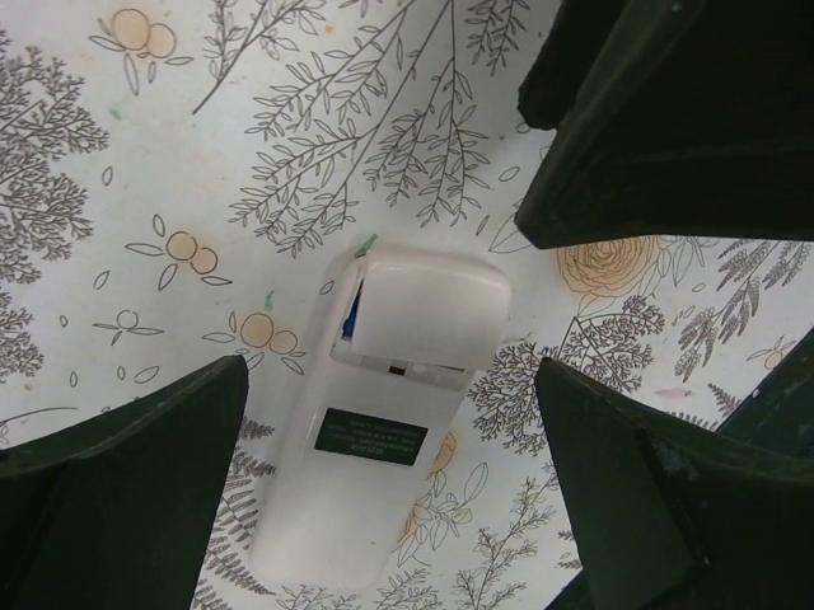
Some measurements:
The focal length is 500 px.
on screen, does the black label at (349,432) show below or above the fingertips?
Below.

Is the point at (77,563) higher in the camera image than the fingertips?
No.

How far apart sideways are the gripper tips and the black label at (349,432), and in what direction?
Left: 1.5 cm.

